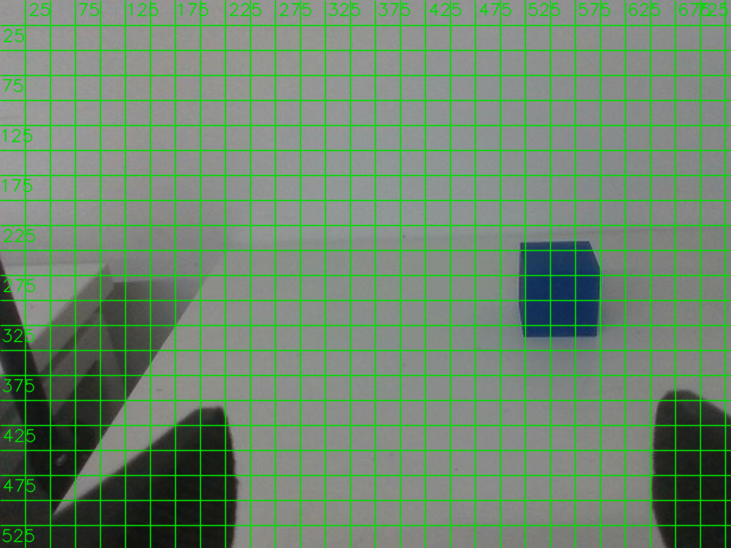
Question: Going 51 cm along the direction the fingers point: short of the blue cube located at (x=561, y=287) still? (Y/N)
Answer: N

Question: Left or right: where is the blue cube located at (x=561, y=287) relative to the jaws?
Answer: right

